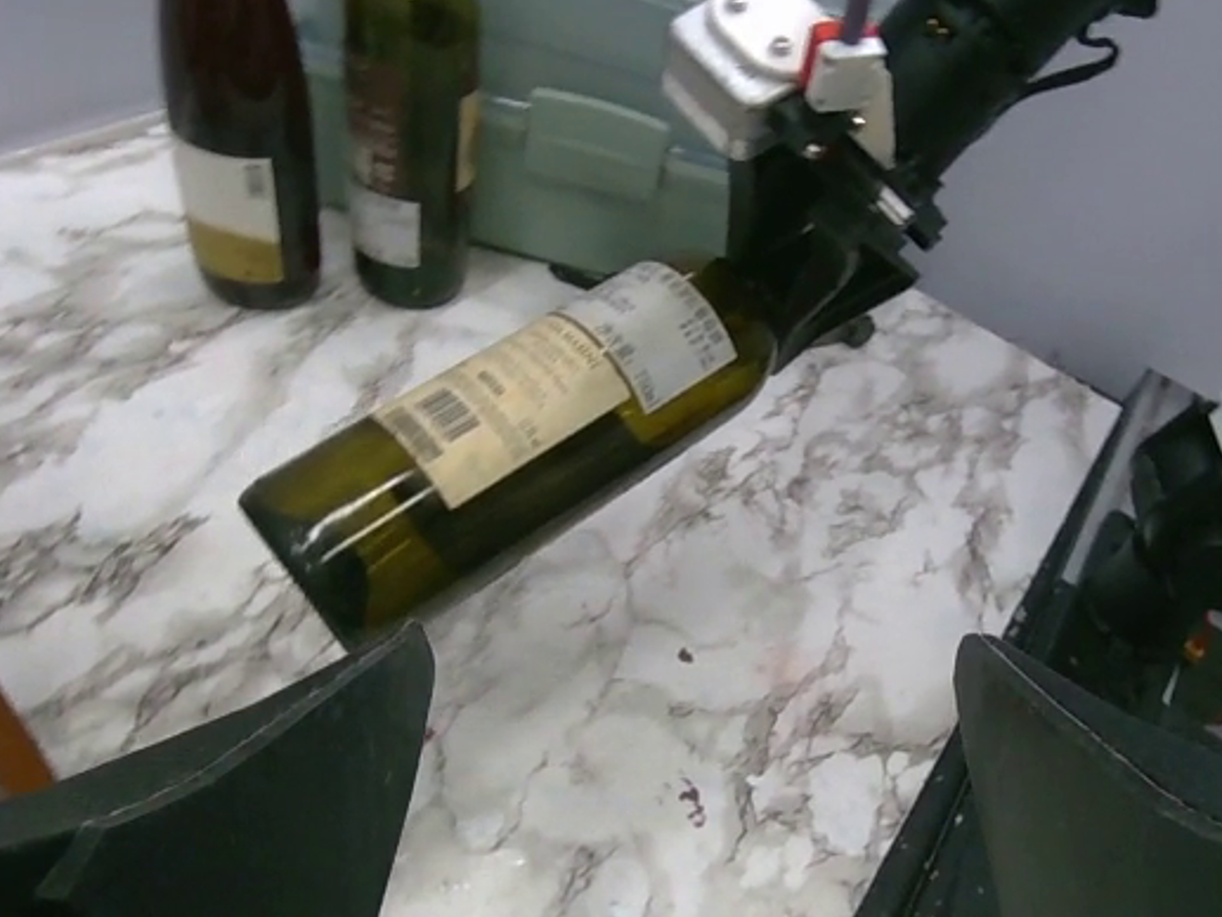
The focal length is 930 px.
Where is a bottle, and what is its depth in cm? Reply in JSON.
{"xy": [230, 53], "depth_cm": 47.0}
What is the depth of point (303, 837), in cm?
10.6
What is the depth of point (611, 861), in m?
0.413
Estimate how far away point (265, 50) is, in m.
0.480
